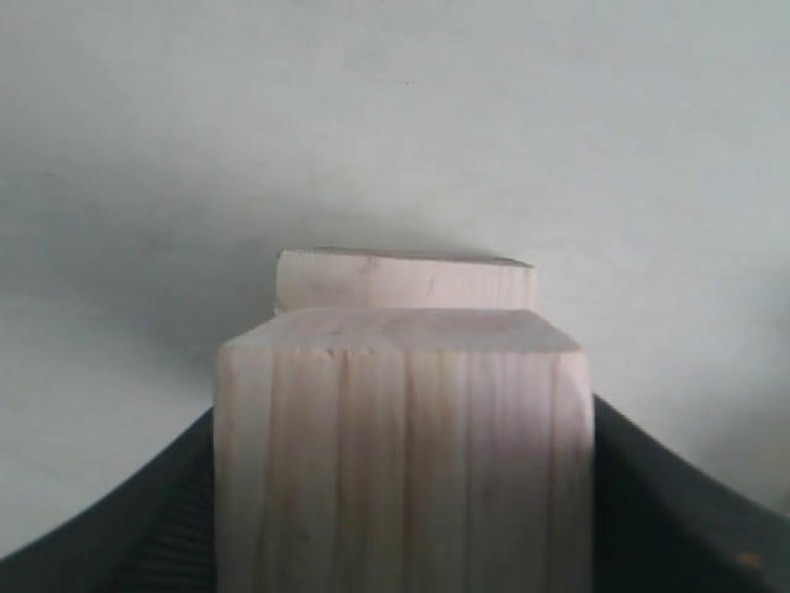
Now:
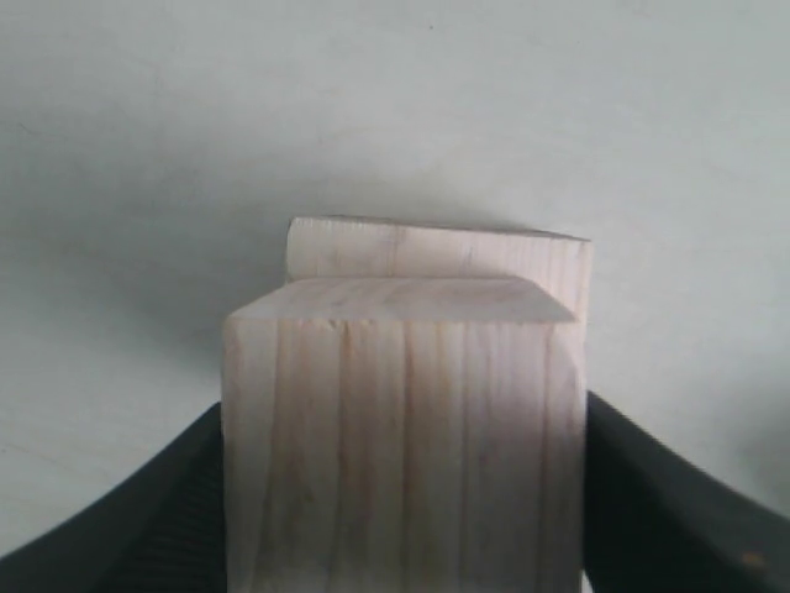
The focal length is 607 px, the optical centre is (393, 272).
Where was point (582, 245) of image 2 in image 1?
[526, 270]
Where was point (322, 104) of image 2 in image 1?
[310, 149]
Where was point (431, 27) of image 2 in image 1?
[404, 80]
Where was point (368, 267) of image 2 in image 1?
[345, 294]
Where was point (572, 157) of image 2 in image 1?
[533, 191]
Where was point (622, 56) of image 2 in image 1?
[574, 101]
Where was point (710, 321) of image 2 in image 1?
[663, 336]
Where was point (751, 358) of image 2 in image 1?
[702, 369]
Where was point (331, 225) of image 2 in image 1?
[313, 258]
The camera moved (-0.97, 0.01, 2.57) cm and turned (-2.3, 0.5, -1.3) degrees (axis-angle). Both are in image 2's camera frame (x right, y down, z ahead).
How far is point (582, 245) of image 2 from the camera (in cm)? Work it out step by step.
Same point in image 1: (526, 270)
Lens distortion: small
With the camera's turn undone = (526, 270) rotated by (2.3, -0.5, 1.3) degrees = (521, 249)
Parallax in x = 521 − 582 = -61 px
Pixels from centre = 521 − 393 = 128 px
Depth = (focal length × move right − pixels from centre × move ahead) / parallax = (607 × (-0.97) − 128 × 2.57) / (-61) = (-588.79 − 328.96) / (-61) = -917.75 / (-61) = 15.0 cm
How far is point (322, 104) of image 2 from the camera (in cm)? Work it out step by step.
Same point in image 1: (310, 149)
Lens distortion: small
With the camera's turn undone = (310, 149) rotated by (2.3, -0.5, 1.3) degrees = (307, 121)
Parallax in y = 121 − 104 = 17 px
Pixels from centre = 121 − 272 = -151 px
Depth = (focal length × move down − pixels from centre × move ahead) / parallax = (607 × 0.01 − (-151) × 2.57) / 17 = (6.07 − (-388.07)) / 17 = 394.14 / 17 = 23.2 cm
